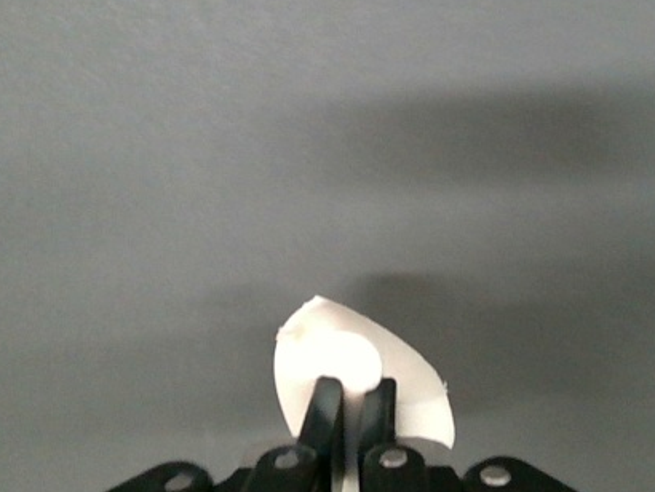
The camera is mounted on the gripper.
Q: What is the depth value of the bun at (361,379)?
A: 15.9 centimeters
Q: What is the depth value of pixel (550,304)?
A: 21.4 centimeters
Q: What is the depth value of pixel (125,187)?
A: 21.9 centimeters
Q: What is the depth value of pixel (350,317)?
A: 16.8 centimeters
